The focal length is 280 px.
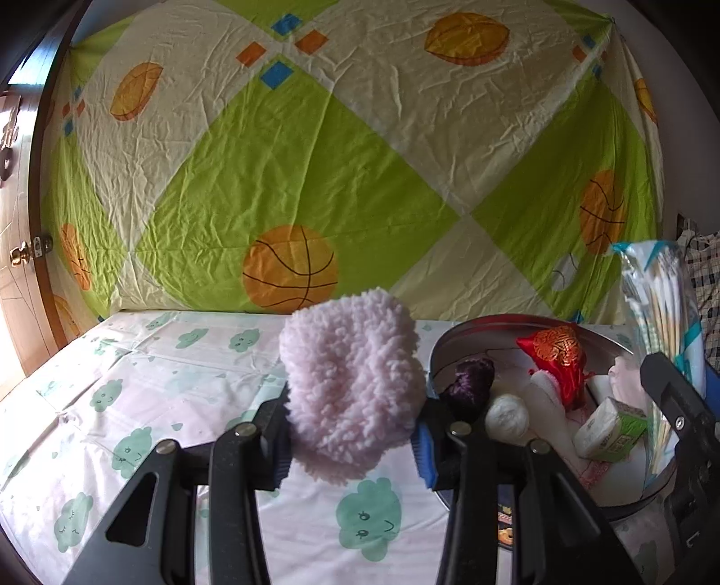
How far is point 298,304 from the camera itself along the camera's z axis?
17.02 inches

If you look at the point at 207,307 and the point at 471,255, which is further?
the point at 207,307

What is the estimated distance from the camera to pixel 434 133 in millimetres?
297

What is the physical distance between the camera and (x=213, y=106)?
28.5 centimetres

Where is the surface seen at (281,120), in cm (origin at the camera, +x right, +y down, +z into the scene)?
(-9.4, -25.0, 29.7)

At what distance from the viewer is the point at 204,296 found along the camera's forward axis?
1.390 ft

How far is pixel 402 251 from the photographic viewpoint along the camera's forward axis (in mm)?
380

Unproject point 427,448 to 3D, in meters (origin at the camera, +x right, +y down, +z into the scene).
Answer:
(0.023, 0.044, 0.075)

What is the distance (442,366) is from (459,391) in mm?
94

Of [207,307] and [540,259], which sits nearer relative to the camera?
[540,259]

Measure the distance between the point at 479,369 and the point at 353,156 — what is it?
0.289 metres

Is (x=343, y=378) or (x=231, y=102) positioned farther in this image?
(x=231, y=102)

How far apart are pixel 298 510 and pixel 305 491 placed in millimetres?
18

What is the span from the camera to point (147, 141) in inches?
11.80

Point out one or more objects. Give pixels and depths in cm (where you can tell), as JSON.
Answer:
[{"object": "white ball", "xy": [506, 416], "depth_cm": 15.5}, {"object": "wooden door", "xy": [18, 270]}, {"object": "round metal basin", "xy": [472, 328], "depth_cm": 28.1}, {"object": "tissue pack", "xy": [607, 429]}, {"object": "red embroidered pouch", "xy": [558, 364], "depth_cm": 21.2}, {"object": "purple ball", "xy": [472, 382], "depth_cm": 17.4}]

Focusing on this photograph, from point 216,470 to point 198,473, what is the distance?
0.016 meters

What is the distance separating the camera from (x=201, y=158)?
12.52 inches

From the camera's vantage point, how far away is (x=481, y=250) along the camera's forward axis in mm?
382
